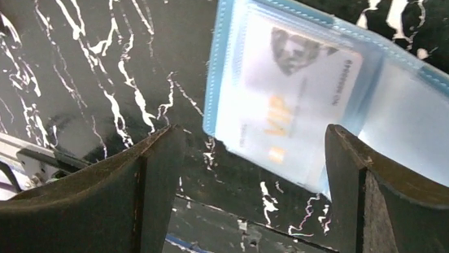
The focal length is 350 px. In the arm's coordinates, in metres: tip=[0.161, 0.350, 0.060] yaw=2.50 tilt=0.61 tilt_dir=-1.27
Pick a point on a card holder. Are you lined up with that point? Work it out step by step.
Card holder: pixel (307, 72)
Spot straight below the gripper: (284, 98)
Offset right in the image ≈ 0.011 m
Offset up in the image ≈ 0.017 m
Image right, in the arm's axes = (cos(yaw), sin(yaw)) = (cos(2.50), sin(2.50)) = (-0.801, 0.598)
Image up, in the arm's axes = (-sin(yaw), cos(yaw)) = (-0.598, -0.801)
Move = offset right × image right + offset up × image up = 0.011 × (-0.801, 0.598) + 0.017 × (-0.598, -0.801) = (-0.019, -0.007) m
New position = tip + move = (0.161, 0.350) + (-0.019, -0.007) = (0.142, 0.343) m
Distance to move = √((-0.019)² + (-0.007)²) = 0.02025 m
Lined up (within 0.02 m)? 0.02025 ≥ 0.02, so no
